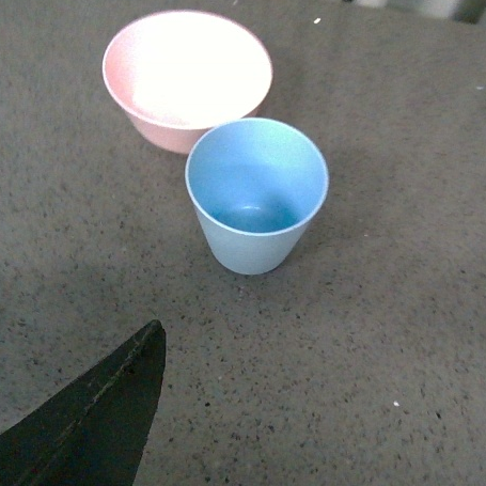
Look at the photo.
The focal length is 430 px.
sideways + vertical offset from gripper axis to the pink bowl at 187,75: 107mm to the left / 7mm up
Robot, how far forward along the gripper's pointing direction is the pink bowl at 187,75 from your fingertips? approx. 299mm
